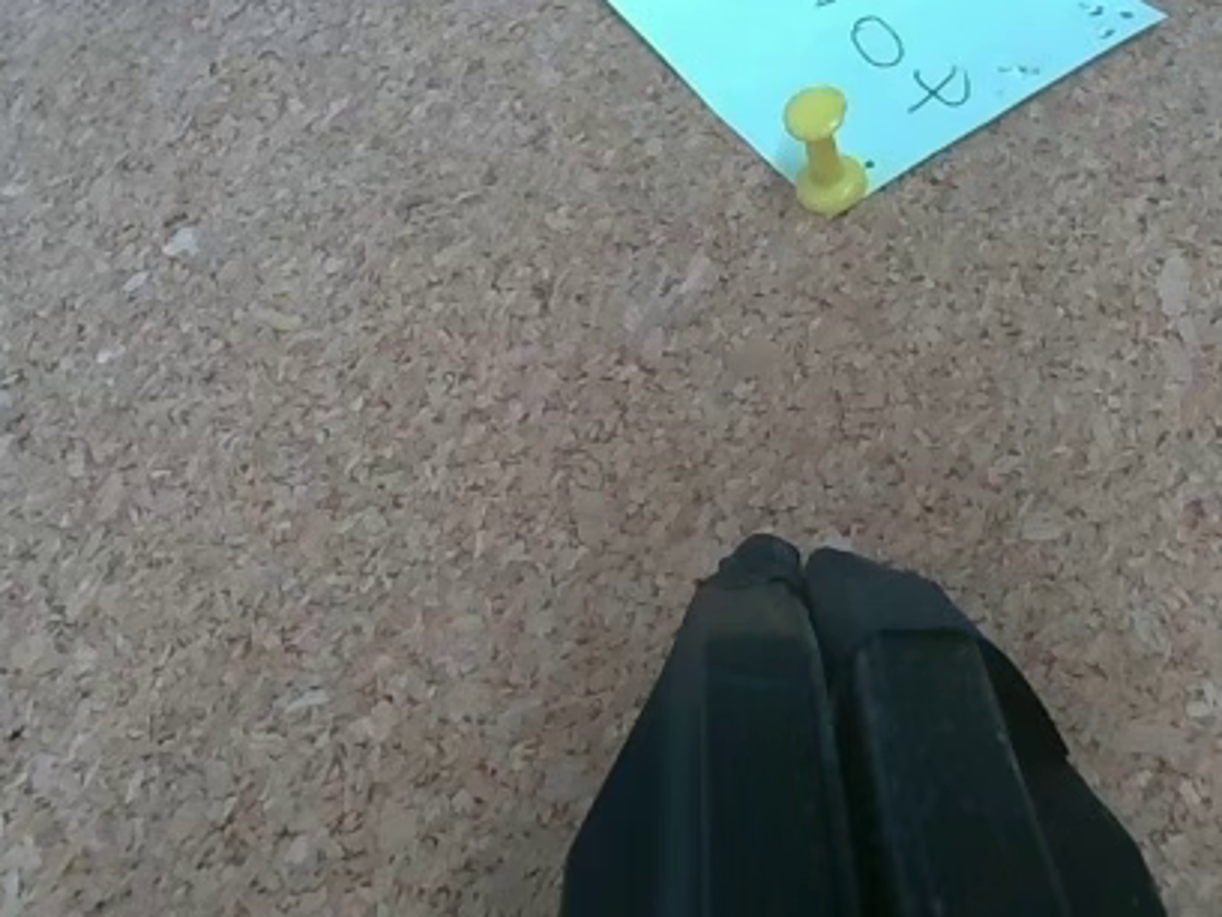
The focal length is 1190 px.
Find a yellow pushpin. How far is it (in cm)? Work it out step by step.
Position in the image: (831, 184)
Opposite edges: (813, 87), (836, 214)
Span in pixels = √((836 − 813)² + (214 − 87)²) = 129 px
True span ≈ 1.4 cm
Distance = focal length × true span / span in pixels = 1190 × 1.4 / 129 = 12.9 cm
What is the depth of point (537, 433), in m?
0.119
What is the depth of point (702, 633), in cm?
8.2
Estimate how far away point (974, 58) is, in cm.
14.1
